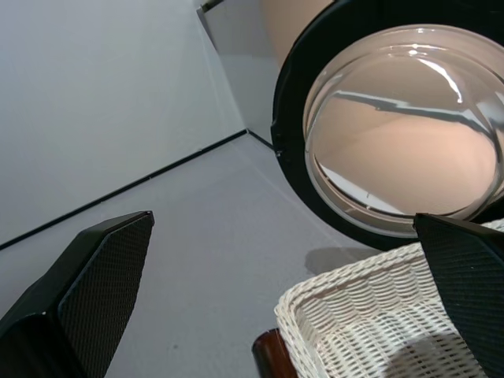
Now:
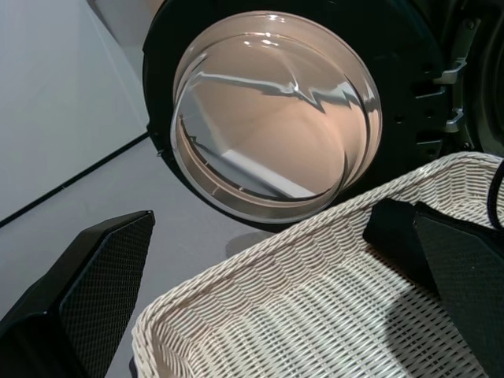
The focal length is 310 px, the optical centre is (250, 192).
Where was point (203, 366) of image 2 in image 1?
[330, 360]
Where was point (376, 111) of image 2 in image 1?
out of view
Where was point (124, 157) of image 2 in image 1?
[207, 158]
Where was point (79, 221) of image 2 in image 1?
[162, 210]
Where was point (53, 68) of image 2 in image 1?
[161, 70]
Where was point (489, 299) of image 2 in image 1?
on the gripper
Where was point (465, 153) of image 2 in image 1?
out of view
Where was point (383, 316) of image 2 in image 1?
out of view
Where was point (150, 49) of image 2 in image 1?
[299, 54]
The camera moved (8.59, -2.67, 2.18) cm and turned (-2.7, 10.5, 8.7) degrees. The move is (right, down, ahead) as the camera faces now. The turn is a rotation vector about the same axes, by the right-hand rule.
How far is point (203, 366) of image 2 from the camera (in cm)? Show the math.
Match in image 1: (330, 360)
Lens distortion: small
Corrected for the turn = (330, 360) rotated by (2.7, -10.5, -8.7) degrees = (292, 327)
Disparity in x = 292 − 203 = 89 px
Pixels from centre = 292 − 250 = 42 px
Depth = (focal length × move right − pixels from centre × move ahead) / disparity = (310 × 8.59 − 42 × 2.18) / 89 = (2662.9 − 91.56) / 89 = 2571.34 / 89 = 28.9 cm
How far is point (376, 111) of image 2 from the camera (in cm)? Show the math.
Match in image 1: out of view, so can't triangulate
Depth by eye ≈ 35.0 cm
